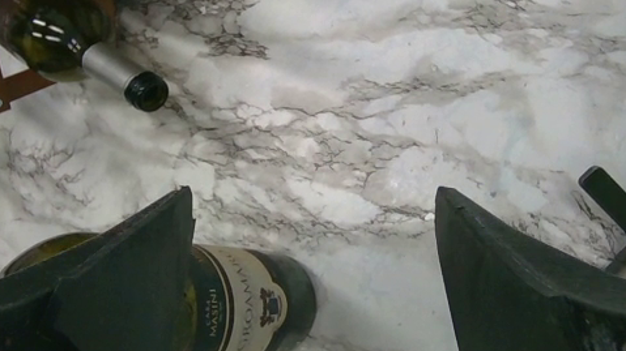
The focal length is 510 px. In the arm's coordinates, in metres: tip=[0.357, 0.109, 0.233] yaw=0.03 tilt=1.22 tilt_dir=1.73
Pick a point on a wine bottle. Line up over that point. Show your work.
Wine bottle: at (47, 25)
Going straight down, the gripper lands at: (437, 260)
Error right in the image ~ -0.266 m
Error up in the image ~ 0.179 m
Image right, in the arm's axes = (cos(yaw), sin(yaw)) = (cos(0.03), sin(0.03)) = (1.000, 0.030)
Image up, in the arm's axes = (-sin(yaw), cos(yaw)) = (-0.030, 1.000)
Move = error right * image right + error up * image up = -0.266 * (1.000, 0.030) + 0.179 * (-0.030, 1.000) = (-0.271, 0.171) m
Target = tip + move = (0.357, 0.109) + (-0.271, 0.171) = (0.086, 0.280) m
Distance to move = sqrt((-0.271)**2 + 0.171**2) = 0.320 m
Lined up already (within 0.02 m)? 0.320 >= 0.02, so no
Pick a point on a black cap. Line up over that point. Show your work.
Black cap: at (147, 91)
Going straight down, the gripper lands at: (437, 260)
Error right in the image ~ -0.180 m
Error up in the image ~ 0.116 m
Image right, in the arm's axes = (cos(yaw), sin(yaw)) = (cos(0.03), sin(0.03)) = (1.000, 0.030)
Image up, in the arm's axes = (-sin(yaw), cos(yaw)) = (-0.030, 1.000)
Move = error right * image right + error up * image up = -0.180 * (1.000, 0.030) + 0.116 * (-0.030, 1.000) = (-0.183, 0.111) m
Target = tip + move = (0.357, 0.109) + (-0.183, 0.111) = (0.174, 0.220) m
Distance to move = sqrt((-0.183)**2 + 0.111**2) = 0.214 m
Lined up already (within 0.02 m)? 0.214 >= 0.02, so no
